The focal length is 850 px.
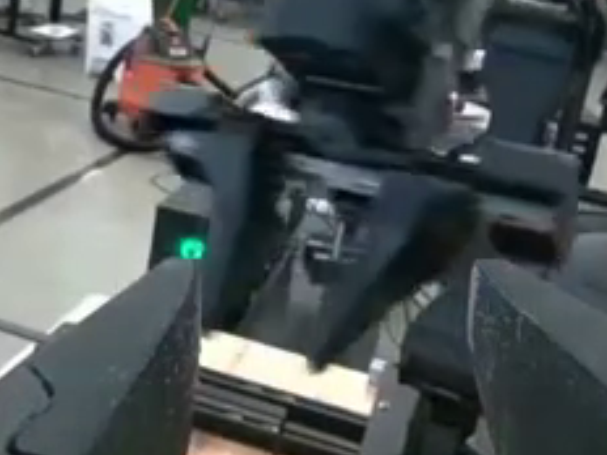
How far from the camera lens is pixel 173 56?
4.961m

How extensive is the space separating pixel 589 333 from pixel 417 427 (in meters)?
0.690

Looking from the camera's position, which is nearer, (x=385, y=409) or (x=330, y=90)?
(x=330, y=90)

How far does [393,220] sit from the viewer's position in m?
0.317

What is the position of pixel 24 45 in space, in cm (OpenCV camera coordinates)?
(-208.7, -136.0, 615.5)

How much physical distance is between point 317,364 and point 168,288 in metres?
0.232

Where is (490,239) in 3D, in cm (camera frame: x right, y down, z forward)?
(7.3, 0.4, 33.8)

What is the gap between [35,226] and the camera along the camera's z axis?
11.354ft

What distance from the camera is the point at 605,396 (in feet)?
0.244

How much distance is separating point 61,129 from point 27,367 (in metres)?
4.987

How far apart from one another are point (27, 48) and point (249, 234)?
6281mm

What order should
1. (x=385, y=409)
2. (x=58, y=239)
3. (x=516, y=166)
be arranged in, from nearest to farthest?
(x=516, y=166) → (x=385, y=409) → (x=58, y=239)

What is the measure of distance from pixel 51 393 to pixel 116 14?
555.7 centimetres

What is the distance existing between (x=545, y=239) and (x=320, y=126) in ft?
0.323

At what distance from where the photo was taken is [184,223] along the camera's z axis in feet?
7.558

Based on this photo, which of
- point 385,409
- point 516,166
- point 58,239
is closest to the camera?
point 516,166

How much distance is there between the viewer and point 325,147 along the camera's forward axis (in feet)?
1.140

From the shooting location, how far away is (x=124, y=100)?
15.810ft

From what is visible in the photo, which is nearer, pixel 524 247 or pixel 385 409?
pixel 524 247

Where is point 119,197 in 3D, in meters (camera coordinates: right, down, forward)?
(-0.865, -0.145, 3.935)

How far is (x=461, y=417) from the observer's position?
0.731 meters

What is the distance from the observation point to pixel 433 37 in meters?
0.333
